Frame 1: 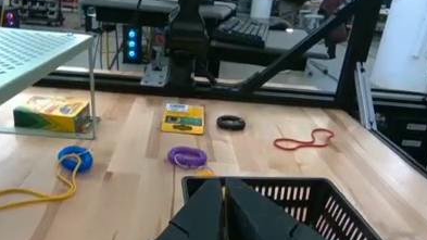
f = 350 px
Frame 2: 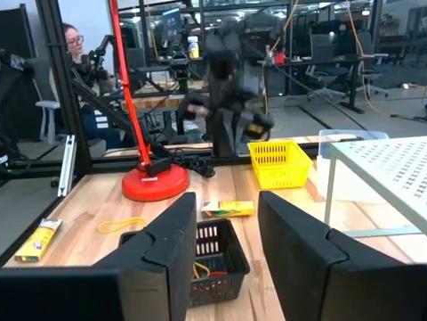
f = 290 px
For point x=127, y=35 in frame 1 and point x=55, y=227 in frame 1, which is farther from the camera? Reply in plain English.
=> Given point x=127, y=35 in frame 1 and point x=55, y=227 in frame 1, the farther one from the lens is point x=127, y=35 in frame 1.
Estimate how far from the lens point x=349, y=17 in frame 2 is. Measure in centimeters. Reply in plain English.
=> The picture puts point x=349, y=17 in frame 2 at a depth of 401.8 centimeters.
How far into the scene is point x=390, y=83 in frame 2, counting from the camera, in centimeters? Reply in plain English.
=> Looking through the camera, point x=390, y=83 in frame 2 is about 446.7 centimeters away.
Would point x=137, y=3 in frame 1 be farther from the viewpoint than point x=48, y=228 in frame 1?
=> Yep.
